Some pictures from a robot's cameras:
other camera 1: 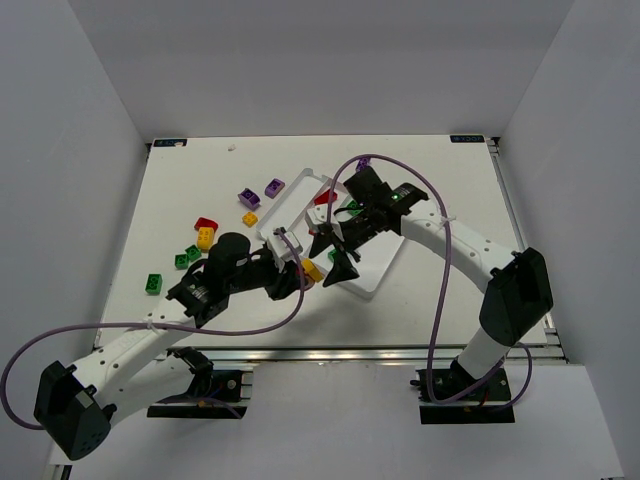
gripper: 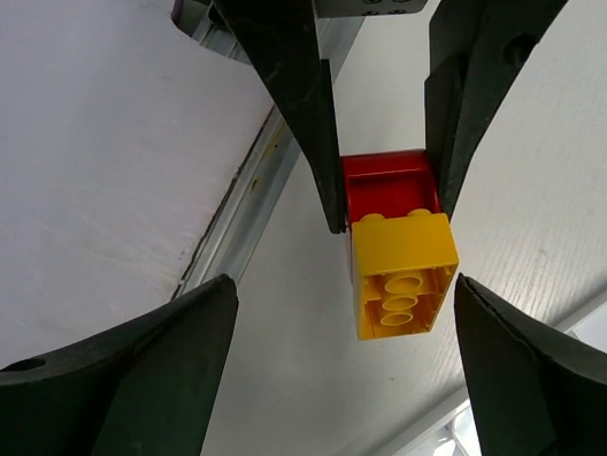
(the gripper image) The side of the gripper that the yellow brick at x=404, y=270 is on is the right.
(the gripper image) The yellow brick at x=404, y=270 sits 14.0cm from the camera.
